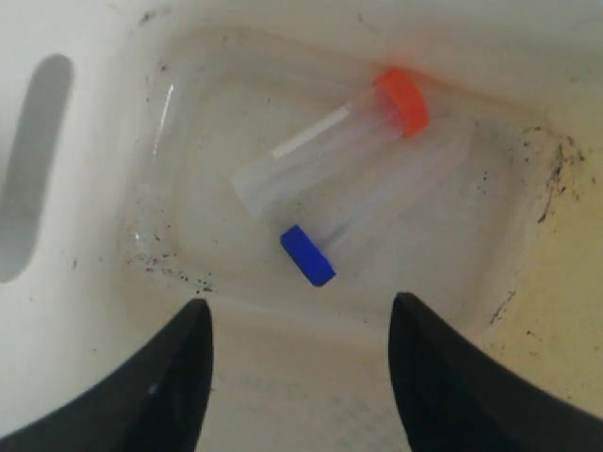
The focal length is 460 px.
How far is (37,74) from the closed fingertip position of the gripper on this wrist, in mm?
109

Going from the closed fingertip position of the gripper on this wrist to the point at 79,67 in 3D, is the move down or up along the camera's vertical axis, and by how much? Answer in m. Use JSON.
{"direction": "up", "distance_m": 0.080}

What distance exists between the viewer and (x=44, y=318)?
0.170 meters

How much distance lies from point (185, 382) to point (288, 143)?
0.172 metres

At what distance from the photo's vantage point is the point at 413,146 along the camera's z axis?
0.252m

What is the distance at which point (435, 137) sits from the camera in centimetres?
25.2

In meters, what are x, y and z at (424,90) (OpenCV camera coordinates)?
(0.066, -0.061, 0.247)

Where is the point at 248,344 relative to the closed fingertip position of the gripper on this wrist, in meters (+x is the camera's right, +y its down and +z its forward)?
(-0.029, 0.046, 0.142)

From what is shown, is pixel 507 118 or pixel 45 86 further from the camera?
pixel 507 118

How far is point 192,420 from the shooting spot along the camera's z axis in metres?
0.100

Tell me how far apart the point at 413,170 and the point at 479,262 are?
6.4 centimetres

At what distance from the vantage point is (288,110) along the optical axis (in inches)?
9.77

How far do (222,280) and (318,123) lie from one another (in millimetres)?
102

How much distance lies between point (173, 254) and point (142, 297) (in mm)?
27

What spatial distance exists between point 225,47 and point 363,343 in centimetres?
18.0

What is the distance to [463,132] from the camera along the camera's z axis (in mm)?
252

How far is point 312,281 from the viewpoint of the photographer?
25.0 centimetres

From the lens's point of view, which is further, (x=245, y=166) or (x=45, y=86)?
(x=245, y=166)

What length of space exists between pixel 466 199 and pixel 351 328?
0.097 m

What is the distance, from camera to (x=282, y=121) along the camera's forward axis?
0.817 ft

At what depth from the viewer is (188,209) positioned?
10.01 inches

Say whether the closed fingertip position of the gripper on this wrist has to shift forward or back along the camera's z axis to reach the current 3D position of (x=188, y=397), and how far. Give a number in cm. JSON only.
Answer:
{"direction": "back", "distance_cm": 2.4}

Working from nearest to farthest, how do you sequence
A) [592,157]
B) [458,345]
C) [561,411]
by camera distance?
[561,411] < [458,345] < [592,157]

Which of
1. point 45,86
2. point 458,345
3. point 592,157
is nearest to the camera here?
point 458,345

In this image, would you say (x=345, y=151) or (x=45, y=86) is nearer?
(x=45, y=86)

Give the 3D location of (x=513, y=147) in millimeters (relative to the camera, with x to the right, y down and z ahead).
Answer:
(116, -32, 253)

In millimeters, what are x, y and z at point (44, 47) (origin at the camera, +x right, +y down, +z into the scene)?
(-76, -47, 140)
